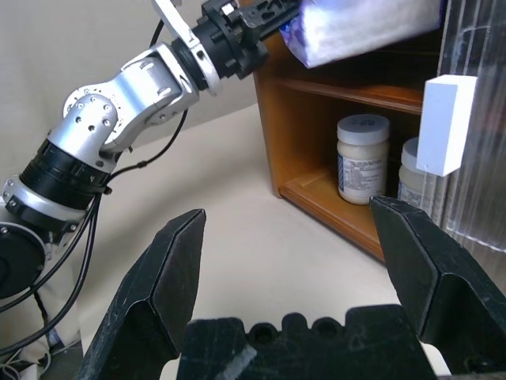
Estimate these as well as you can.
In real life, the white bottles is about 10.2 cm long.
